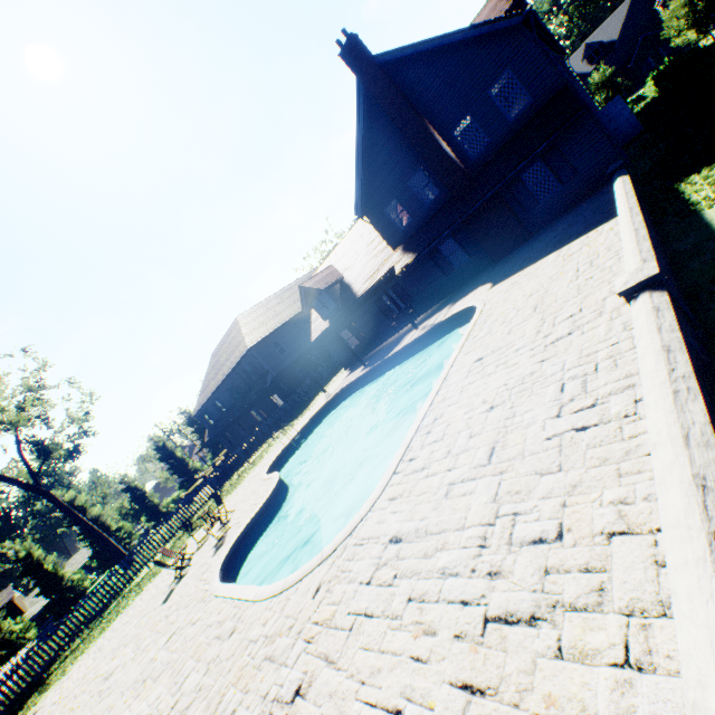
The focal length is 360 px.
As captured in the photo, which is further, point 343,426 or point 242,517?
point 343,426

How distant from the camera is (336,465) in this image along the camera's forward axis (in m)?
19.2

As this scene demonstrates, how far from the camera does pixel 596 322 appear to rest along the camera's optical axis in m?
6.16

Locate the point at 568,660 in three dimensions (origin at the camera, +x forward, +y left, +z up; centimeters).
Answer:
(257, -152, -218)

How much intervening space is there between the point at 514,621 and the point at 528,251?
14.5 metres

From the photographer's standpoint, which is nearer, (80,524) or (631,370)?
(631,370)

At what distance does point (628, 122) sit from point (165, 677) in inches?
1106

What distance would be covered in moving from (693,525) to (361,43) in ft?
67.9

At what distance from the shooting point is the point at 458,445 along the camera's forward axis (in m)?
6.17

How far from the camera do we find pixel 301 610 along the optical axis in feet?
18.3

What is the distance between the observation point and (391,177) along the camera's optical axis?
61.6 ft

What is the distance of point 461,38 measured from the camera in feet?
46.6

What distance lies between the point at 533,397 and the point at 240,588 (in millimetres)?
7369

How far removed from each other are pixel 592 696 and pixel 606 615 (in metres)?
0.53

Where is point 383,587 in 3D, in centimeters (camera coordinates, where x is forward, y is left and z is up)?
(463, -34, -298)

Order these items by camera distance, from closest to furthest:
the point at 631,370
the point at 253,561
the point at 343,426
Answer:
the point at 631,370, the point at 253,561, the point at 343,426

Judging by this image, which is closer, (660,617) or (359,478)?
(660,617)

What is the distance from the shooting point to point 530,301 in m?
9.57

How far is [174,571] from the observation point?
1440 centimetres

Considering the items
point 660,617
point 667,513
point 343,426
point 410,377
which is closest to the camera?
point 667,513

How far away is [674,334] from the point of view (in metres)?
3.27

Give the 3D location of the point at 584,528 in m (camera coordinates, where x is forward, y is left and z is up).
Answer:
(3.29, -2.09, -1.58)

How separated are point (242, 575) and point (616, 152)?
20.4 m
